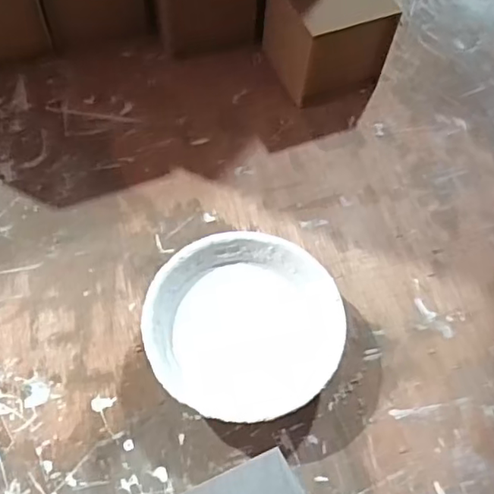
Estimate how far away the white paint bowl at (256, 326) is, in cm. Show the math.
Opposite edges: (140, 326), (347, 326)
True size ≈ 18.8 cm
Size in pixels = 347 - 140 = 207 px
Focal length ≈ 570 px
Distance from the camera = focal length * true size / size in pixels = 570 * 18.8 / 207 = 51.8 cm
